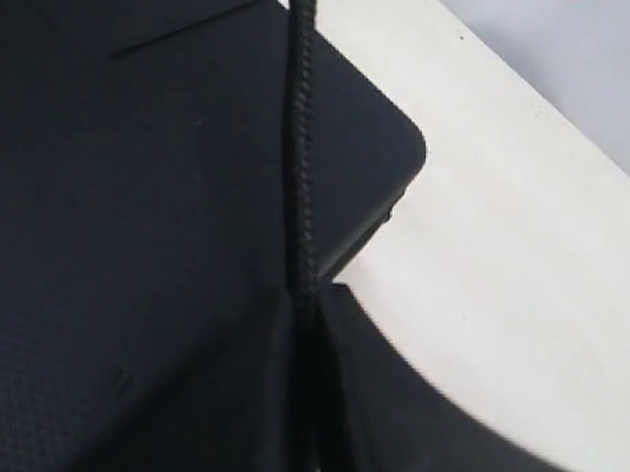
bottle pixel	Not in the image.
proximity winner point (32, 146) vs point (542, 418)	Point (32, 146).
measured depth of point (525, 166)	14.1 inches.
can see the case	True.
